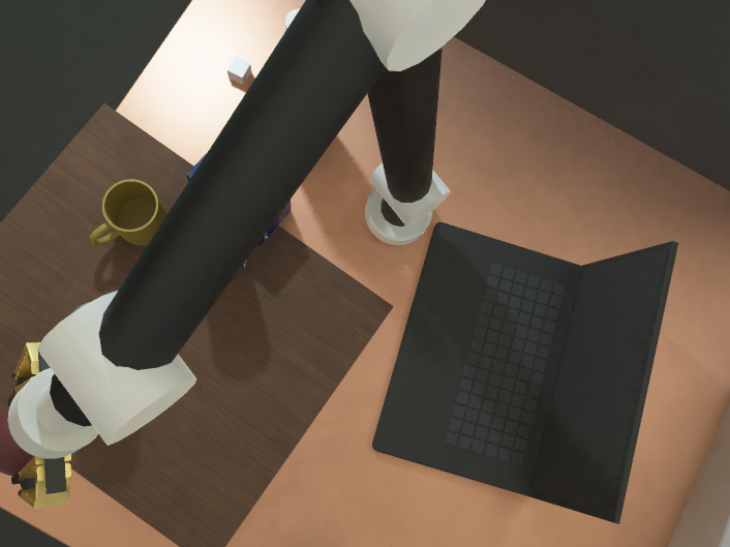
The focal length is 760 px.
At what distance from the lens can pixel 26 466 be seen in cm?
66.5

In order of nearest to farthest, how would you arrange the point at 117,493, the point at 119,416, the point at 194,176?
the point at 194,176 → the point at 119,416 → the point at 117,493

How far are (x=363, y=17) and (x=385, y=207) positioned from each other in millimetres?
659

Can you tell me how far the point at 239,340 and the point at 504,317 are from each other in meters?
0.373

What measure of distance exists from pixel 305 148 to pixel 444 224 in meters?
0.694

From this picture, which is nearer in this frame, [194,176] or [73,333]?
[194,176]

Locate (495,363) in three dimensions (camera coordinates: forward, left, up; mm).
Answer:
(1064, -183, -126)

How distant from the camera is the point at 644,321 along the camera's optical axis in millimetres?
907

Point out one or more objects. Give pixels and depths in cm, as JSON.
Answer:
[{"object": "laptop", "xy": [527, 368], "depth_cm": 106.7}, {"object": "block", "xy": [239, 70], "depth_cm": 110.6}, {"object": "mug", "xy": [129, 213], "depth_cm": 107.4}]

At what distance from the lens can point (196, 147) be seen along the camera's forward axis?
1105mm

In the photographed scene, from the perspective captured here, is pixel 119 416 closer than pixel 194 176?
No

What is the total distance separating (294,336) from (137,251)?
24.9 cm

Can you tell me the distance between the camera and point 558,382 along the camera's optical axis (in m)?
1.053

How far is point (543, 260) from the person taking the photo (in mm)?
1100

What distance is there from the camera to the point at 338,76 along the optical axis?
1.301 ft

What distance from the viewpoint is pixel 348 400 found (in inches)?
41.38

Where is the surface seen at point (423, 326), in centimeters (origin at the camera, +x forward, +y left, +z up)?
(106.7, -8.2, -7.4)

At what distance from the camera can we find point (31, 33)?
195.0 cm
